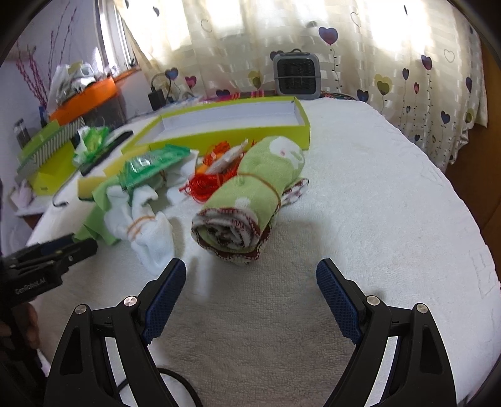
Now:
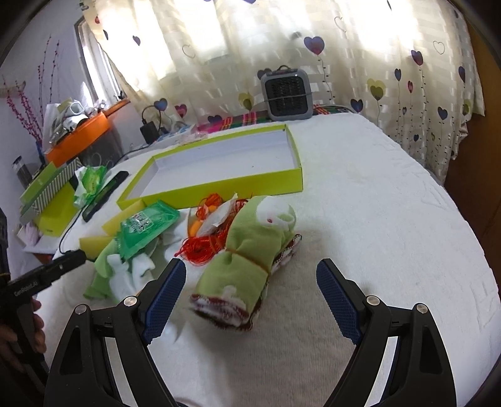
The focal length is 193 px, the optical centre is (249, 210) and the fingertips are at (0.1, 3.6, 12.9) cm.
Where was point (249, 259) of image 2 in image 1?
[262, 181]
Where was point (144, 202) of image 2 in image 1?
[151, 148]
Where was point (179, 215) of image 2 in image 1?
[189, 153]
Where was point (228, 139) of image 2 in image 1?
[236, 104]
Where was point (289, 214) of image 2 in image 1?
[300, 154]
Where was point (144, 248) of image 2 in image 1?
[149, 179]
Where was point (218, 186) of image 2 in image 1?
[228, 134]
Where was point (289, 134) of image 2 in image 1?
[297, 103]
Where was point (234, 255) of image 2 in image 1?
[247, 177]
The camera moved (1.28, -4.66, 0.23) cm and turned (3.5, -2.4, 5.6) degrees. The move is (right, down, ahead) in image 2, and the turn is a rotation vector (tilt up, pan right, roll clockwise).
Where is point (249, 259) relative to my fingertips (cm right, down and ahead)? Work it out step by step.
Same point in image 1: (262, 181)
Lens distortion: small
Without the rotation = (262, 181) rotated by (-3.5, 2.4, -5.6) degrees = (268, 191)
Parallax in y = 191 - 259 = -68 px
Pixels from centre = 191 - 210 = -19 px
Depth = (focal length · move down - pixels from centre · move ahead) / parallax = (193 · (-4.66) - (-19) · 0.23) / (-68) = (-899.38 - (-4.37)) / (-68) = -895.01 / (-68) = 13.2 cm
Right of the camera = (x - centre x) · depth / focal length = (249 - 249) · 13.2 / 193 = 0.0 cm
Down from the camera = (y - centre y) · depth / focal length = (259 - 210) · 13.2 / 193 = 3.4 cm
Offset = (right, down, depth) - fingertips = (0.0, 3.4, 13.2) - (0.1, 3.6, 12.9) = (-0.1, -0.2, 0.3) cm
Between the fingers? yes
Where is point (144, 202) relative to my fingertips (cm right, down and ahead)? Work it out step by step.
Same point in image 1: (151, 148)
Lens distortion: too large to triangulate
Depth ≈ 24.4 cm
Right of the camera ≈ -14.7 cm
Down from the camera ≈ -1.1 cm
Offset = (right, down, depth) - fingertips = (-14.7, -1.1, 24.4) - (0.1, 3.6, 12.9) = (-14.8, -4.7, 11.5) cm
Between the fingers? no
